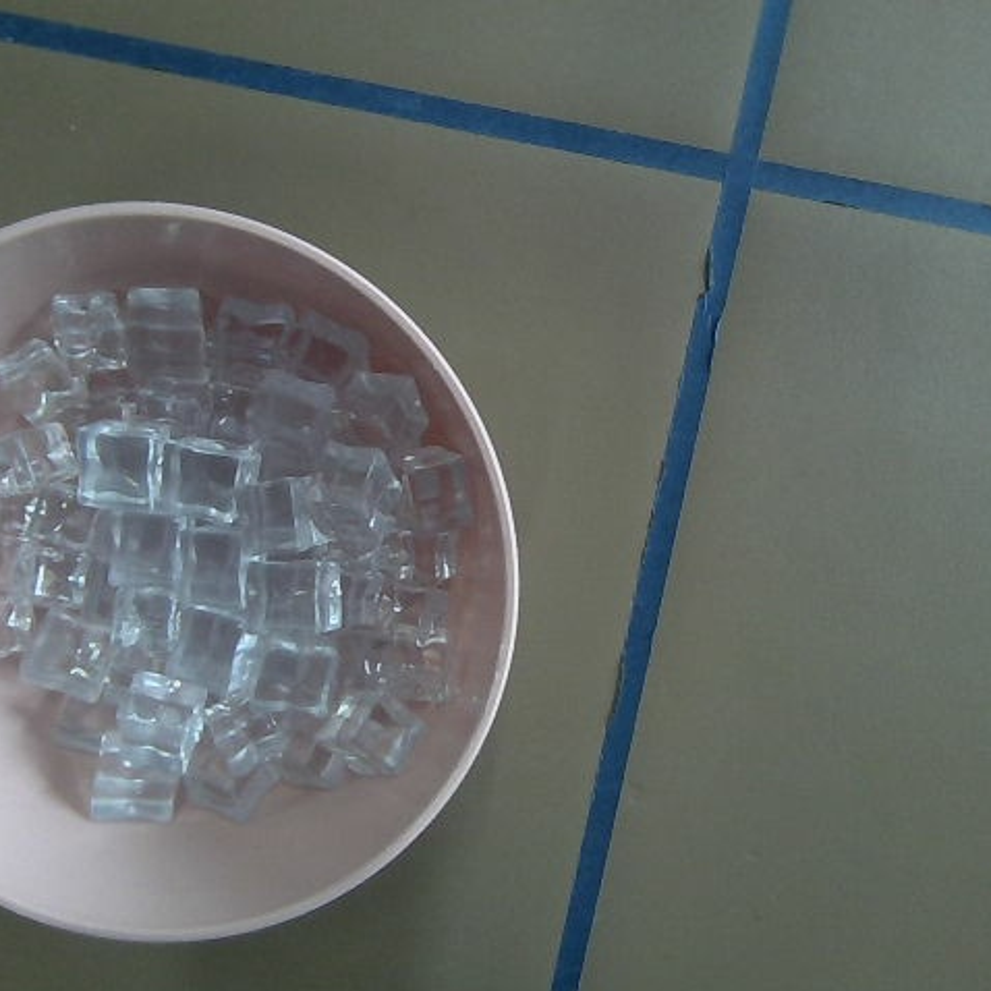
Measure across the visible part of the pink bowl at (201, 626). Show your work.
True size ≈ 19.8 cm
Edge pixels: (201, 208), (201, 938)
Size in pixels = 938 - 208 = 730 px
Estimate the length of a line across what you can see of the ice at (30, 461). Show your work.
True size ≈ 1.9 cm
Edge pixels: (20, 429), (39, 486)
Size in pixels = sqrt((39 - 20)^2 + (486 - 429)^2) = 60 px
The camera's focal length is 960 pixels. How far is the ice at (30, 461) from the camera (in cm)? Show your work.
Depth = focal length * true size / size in pixels = 960 * 1.9 / 60 = 30.4 cm
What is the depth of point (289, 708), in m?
0.30
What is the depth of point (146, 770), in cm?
30.6
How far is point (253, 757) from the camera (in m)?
0.31
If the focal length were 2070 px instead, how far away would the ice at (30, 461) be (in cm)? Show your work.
Depth = focal length * true size / size in pixels = 2070 * 1.9 / 60 = 65.5 cm
